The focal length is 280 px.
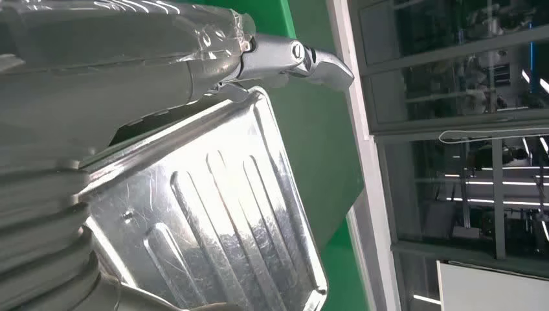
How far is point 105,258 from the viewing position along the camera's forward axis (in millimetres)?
172

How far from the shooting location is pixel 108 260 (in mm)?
174

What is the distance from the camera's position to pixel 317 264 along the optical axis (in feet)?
1.271

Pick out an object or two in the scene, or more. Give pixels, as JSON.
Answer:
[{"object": "steel tray", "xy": [214, 214]}]
